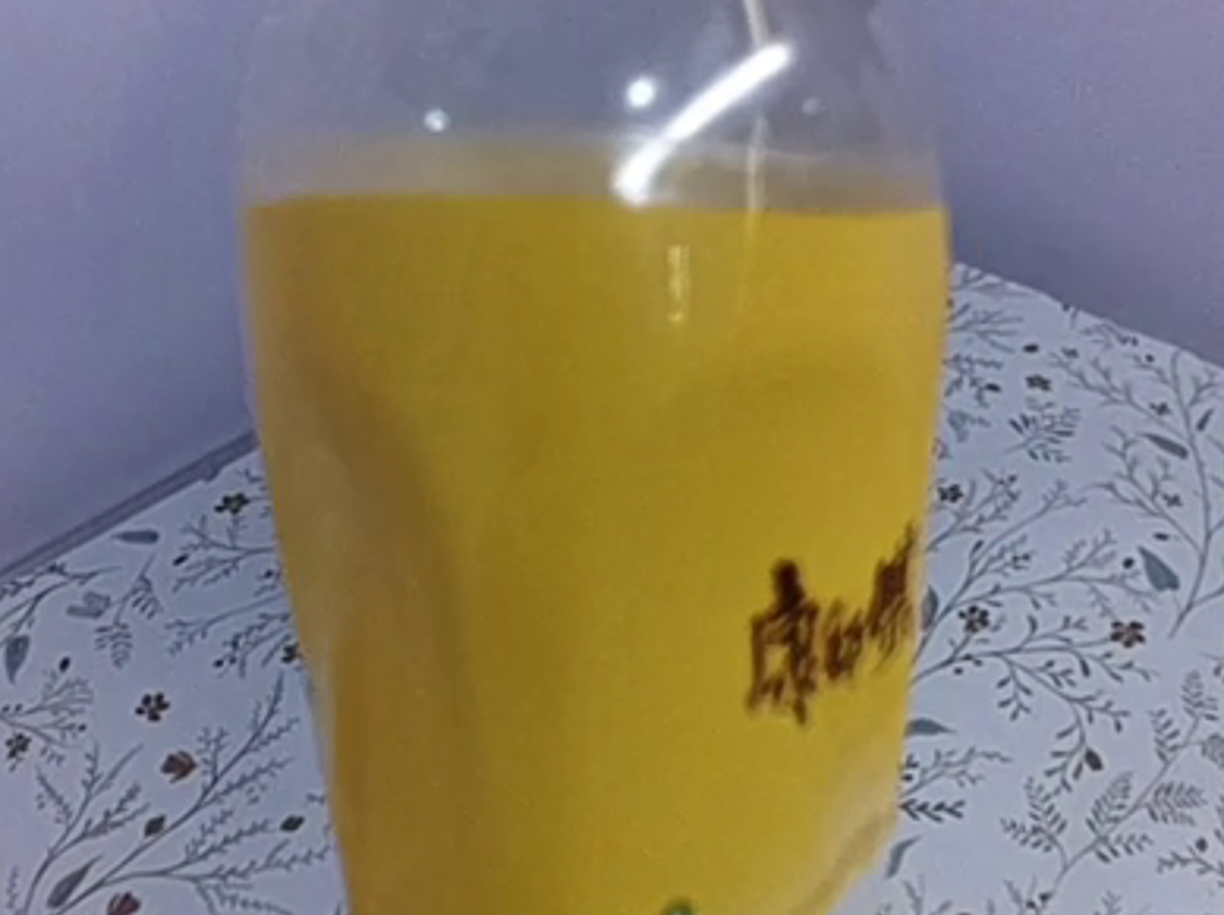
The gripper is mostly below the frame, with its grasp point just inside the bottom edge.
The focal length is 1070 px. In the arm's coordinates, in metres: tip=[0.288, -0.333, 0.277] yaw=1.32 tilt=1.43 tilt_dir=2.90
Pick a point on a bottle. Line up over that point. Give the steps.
Bottle: at (596, 227)
Going straight down, the gripper lands at: (619, 912)
Gap right in the picture ≈ 0.001 m
Gap up in the picture ≈ -0.009 m (as if seen from straight overhead; perspective puts the point's pixel above the landing spot)
Picture right, in the arm's axes = (cos(yaw), sin(yaw)) = (cos(1.32), sin(1.32)) = (0.248, 0.969)
Picture up, in the arm's axes = (-sin(yaw), cos(yaw)) = (-0.969, 0.248)
Move = gap right * picture right + gap up * picture up = 0.001 * (0.248, 0.969) + (-0.009) * (-0.969, 0.248) = (0.009, -0.001) m
Target = tip + move = (0.288, -0.333) + (0.009, -0.001) = (0.297, -0.334) m
Distance to move = sqrt(0.009^2 + (-0.001)^2) = 0.009 m
Already lined up (within 0.02 m)? 0.009 < 0.02, so yes
